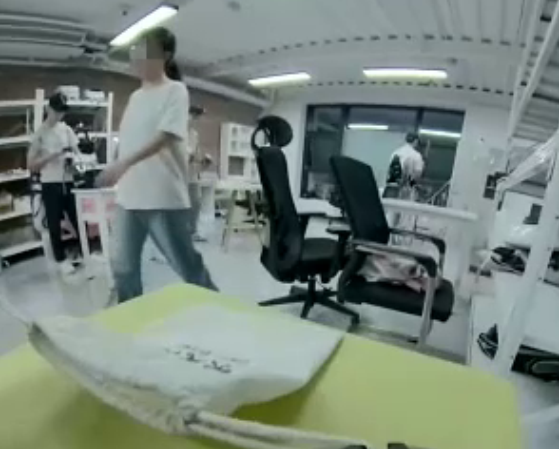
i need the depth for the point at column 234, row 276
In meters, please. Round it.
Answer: 2.63 m or so.
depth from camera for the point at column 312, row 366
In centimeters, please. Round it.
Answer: About 30 cm.
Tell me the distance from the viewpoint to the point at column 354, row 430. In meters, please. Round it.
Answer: Its depth is about 0.21 m.
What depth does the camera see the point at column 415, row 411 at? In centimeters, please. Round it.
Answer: The depth is 22 cm.
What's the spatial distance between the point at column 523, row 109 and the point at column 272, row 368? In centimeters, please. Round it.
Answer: The distance is about 167 cm.
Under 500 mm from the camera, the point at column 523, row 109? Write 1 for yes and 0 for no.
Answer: 0
